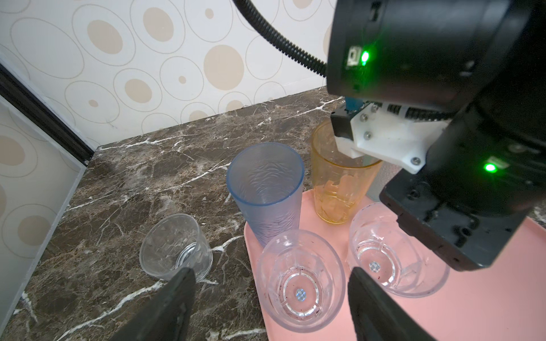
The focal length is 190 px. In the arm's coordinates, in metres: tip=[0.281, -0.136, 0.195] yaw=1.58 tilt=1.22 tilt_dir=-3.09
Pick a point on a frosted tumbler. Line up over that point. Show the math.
Frosted tumbler: pixel (260, 165)
Spot straight below the gripper: (286, 329)
Error right in the picture ≈ -0.017 m
Error up in the picture ≈ 0.137 m
Picture right, in the arm's axes = (cos(yaw), sin(yaw)) = (cos(1.58), sin(1.58)) = (-0.009, 1.000)
Picture up, in the arm's axes = (-sin(yaw), cos(yaw)) = (-1.000, -0.009)
Move = error right · picture right + error up · picture up = -0.017 · (-0.009, 1.000) + 0.137 · (-1.000, -0.009) = (-0.137, -0.018) m
New position = tip + move = (0.281, -0.136) + (-0.137, -0.018) = (0.144, -0.154) m
Distance to move = √((-0.137)² + (-0.018)²) = 0.138 m
Already lined up (within 0.02 m)? 0.138 ≥ 0.02, so no
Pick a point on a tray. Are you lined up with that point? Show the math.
Tray: pixel (488, 304)
Spot straight below the gripper: (286, 329)
Error right in the picture ≈ 0.234 m
Error up in the picture ≈ 0.015 m
Picture right, in the arm's axes = (cos(yaw), sin(yaw)) = (cos(1.58), sin(1.58)) = (-0.009, 1.000)
Picture up, in the arm's axes = (-sin(yaw), cos(yaw)) = (-1.000, -0.009)
Move = error right · picture right + error up · picture up = 0.234 · (-0.009, 1.000) + 0.015 · (-1.000, -0.009) = (-0.017, 0.234) m
New position = tip + move = (0.281, -0.136) + (-0.017, 0.234) = (0.264, 0.098) m
Distance to move = √((-0.017)² + 0.234²) = 0.235 m
Lined up (within 0.02 m)? 0.235 ≥ 0.02, so no
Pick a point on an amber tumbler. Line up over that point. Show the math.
Amber tumbler: pixel (342, 175)
Spot straight below the gripper: (286, 329)
Error right in the picture ≈ 0.071 m
Error up in the picture ≈ 0.103 m
Picture right, in the arm's axes = (cos(yaw), sin(yaw)) = (cos(1.58), sin(1.58)) = (-0.009, 1.000)
Picture up, in the arm's axes = (-sin(yaw), cos(yaw)) = (-1.000, -0.009)
Move = error right · picture right + error up · picture up = 0.071 · (-0.009, 1.000) + 0.103 · (-1.000, -0.009) = (-0.104, 0.070) m
New position = tip + move = (0.281, -0.136) + (-0.104, 0.070) = (0.177, -0.066) m
Distance to move = √((-0.104)² + 0.070²) = 0.125 m
Already lined up (within 0.02 m)? 0.125 ≥ 0.02, so no
